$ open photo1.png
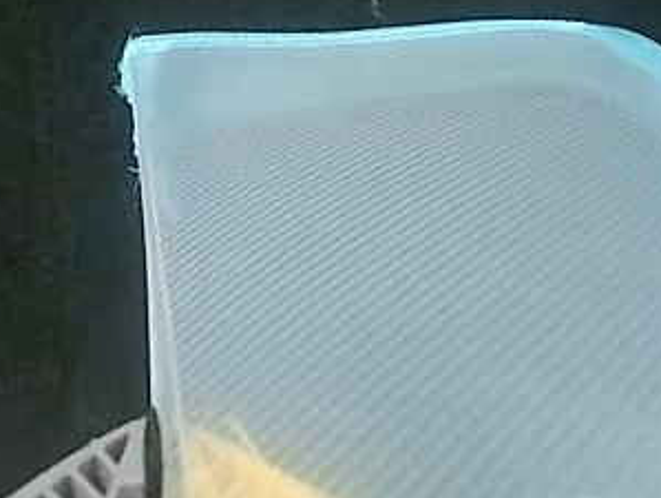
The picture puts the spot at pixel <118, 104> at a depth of 24 centimeters.
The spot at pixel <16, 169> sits 24 centimeters from the camera.
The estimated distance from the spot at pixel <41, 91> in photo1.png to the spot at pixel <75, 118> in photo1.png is 1 centimeter.
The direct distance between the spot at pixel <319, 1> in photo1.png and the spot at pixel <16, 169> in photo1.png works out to 8 centimeters.
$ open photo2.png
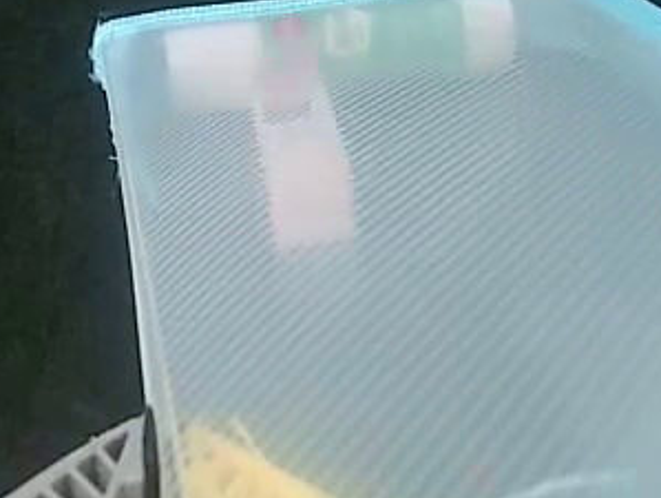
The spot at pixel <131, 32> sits 23 centimeters from the camera.
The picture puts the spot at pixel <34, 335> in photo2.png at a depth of 23 centimeters.
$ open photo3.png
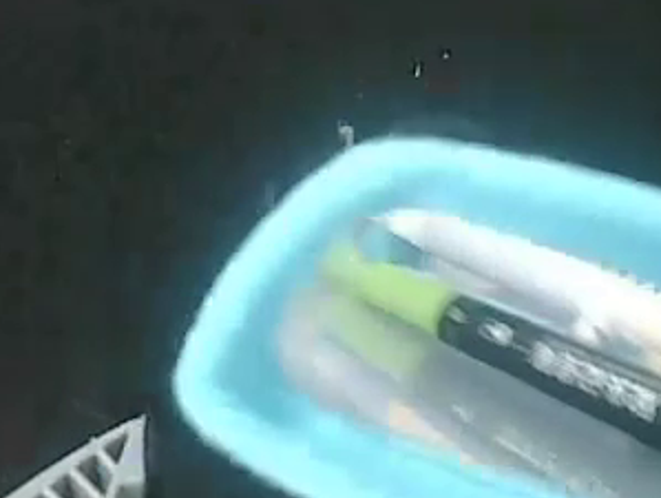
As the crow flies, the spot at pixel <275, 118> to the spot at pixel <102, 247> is 7 centimeters.
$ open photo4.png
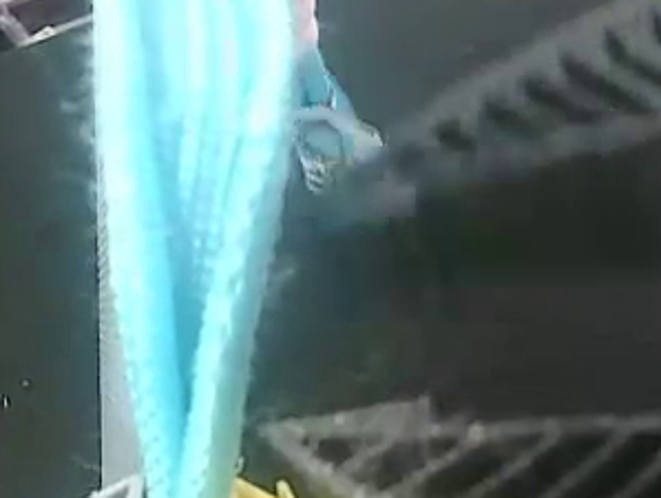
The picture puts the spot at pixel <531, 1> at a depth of 48 centimeters.
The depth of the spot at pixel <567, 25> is 47 centimeters.
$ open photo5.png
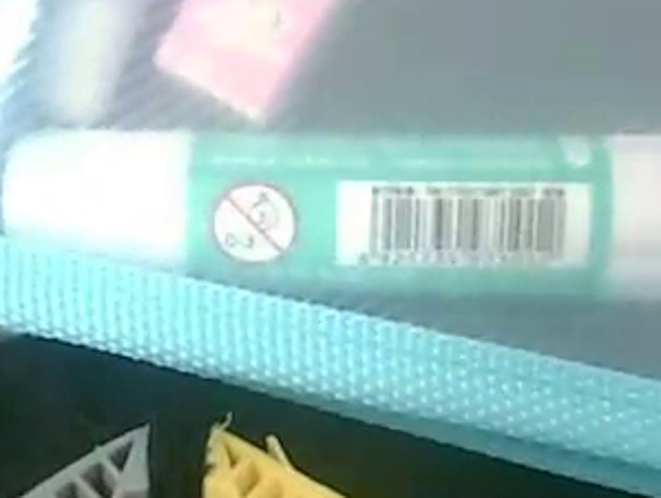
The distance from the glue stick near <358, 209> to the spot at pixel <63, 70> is 4 centimeters.
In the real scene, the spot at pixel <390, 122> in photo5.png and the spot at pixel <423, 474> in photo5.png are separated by 5 centimeters, point to point.
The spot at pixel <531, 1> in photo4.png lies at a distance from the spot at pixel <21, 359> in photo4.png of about 29 centimeters.
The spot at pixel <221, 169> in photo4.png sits 13 centimeters from the camera.
